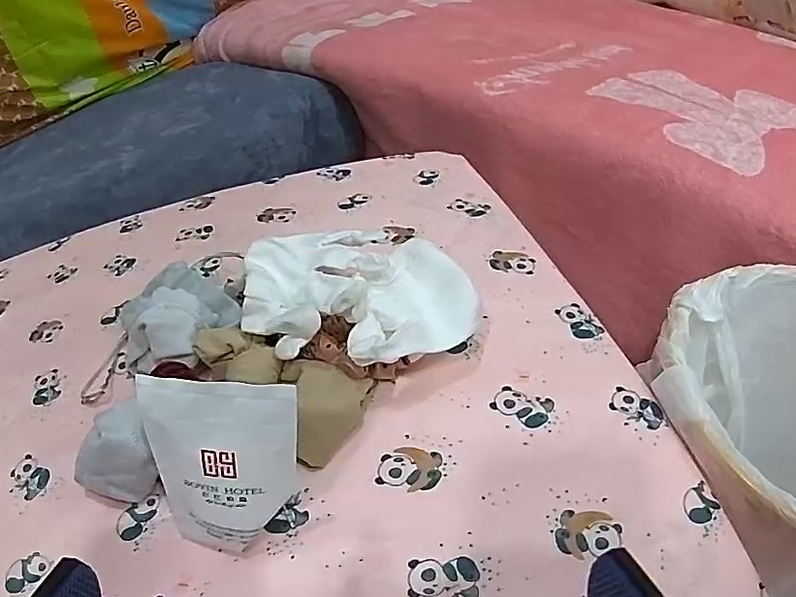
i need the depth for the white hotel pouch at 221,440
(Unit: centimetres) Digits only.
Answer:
24.7
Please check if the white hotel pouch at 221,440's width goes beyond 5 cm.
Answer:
yes
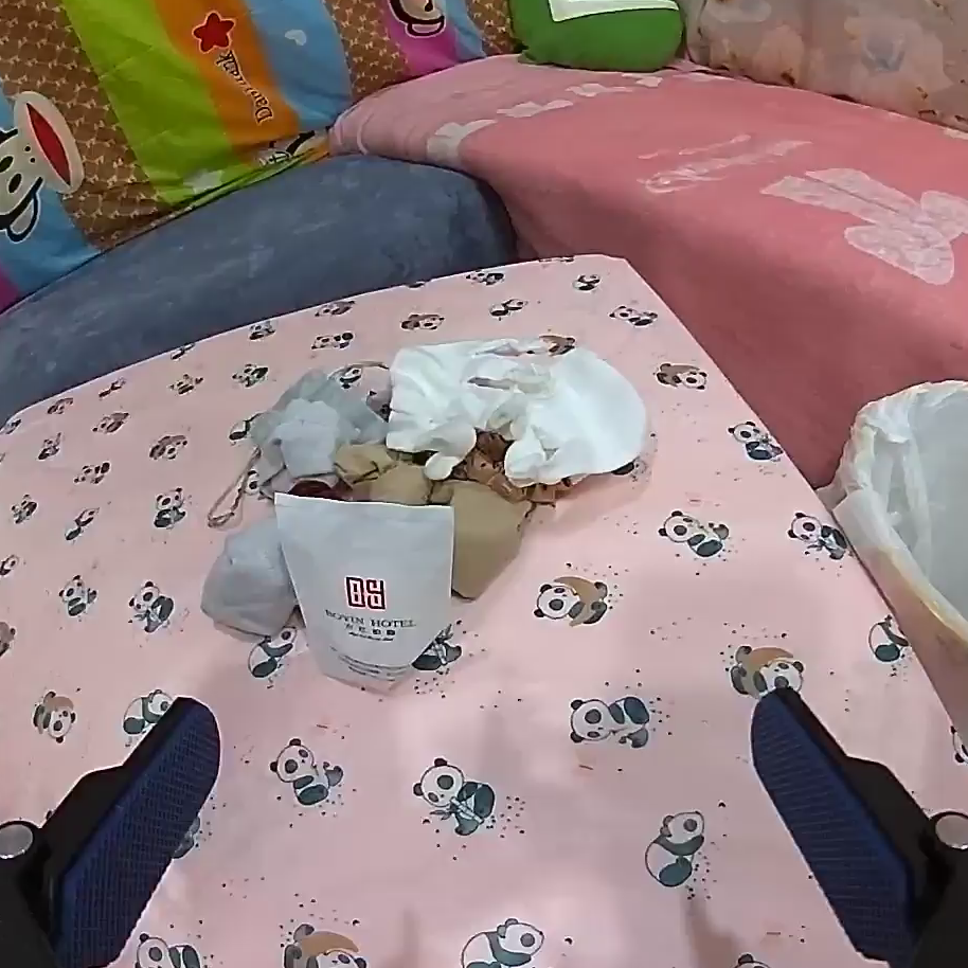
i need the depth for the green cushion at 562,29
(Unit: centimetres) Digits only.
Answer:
102.2
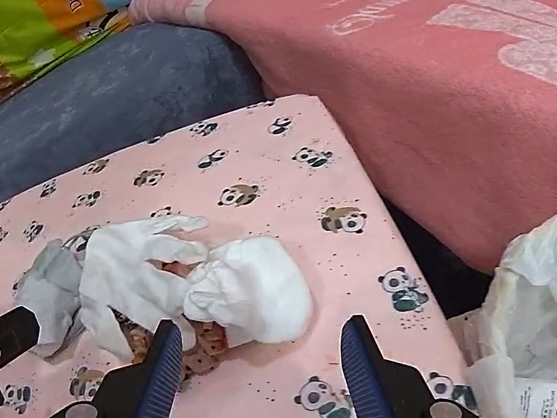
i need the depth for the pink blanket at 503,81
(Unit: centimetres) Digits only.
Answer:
33.0
